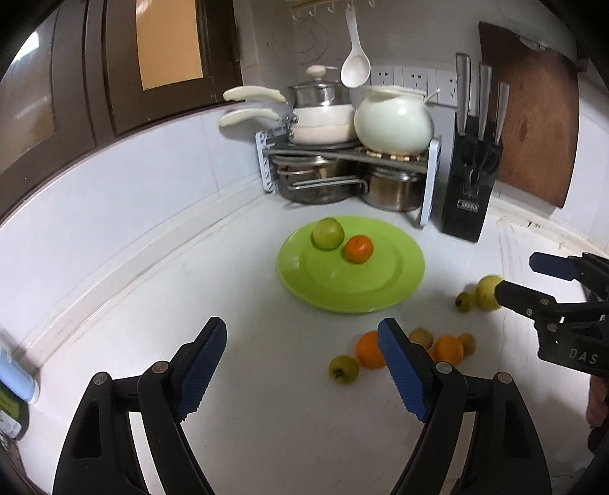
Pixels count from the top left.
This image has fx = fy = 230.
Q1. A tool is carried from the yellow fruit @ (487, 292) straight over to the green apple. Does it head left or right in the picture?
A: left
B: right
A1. A

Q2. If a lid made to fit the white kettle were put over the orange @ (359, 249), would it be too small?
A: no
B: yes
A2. A

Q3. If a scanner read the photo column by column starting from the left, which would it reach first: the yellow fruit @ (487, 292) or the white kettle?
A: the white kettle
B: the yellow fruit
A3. A

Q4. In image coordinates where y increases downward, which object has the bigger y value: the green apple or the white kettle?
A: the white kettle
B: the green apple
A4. B

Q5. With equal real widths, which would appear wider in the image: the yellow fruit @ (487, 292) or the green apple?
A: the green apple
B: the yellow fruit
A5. B

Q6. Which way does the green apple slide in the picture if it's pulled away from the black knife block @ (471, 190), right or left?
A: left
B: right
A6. A

